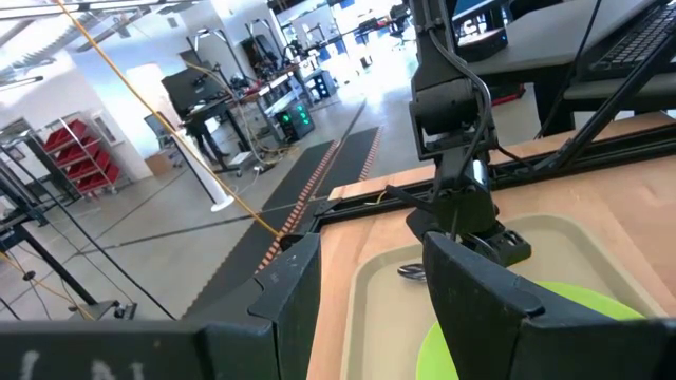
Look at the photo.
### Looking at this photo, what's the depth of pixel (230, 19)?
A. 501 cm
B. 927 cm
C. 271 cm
A

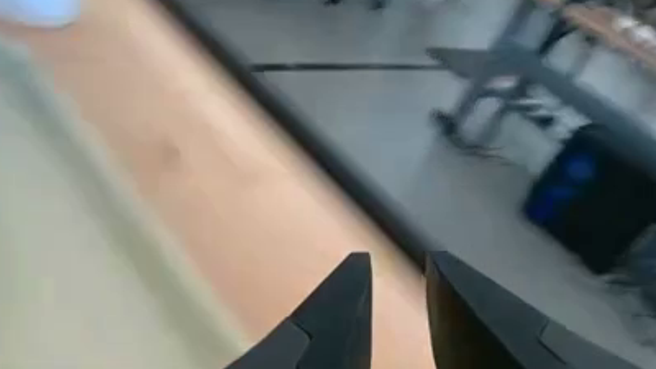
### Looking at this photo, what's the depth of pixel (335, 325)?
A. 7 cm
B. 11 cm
A

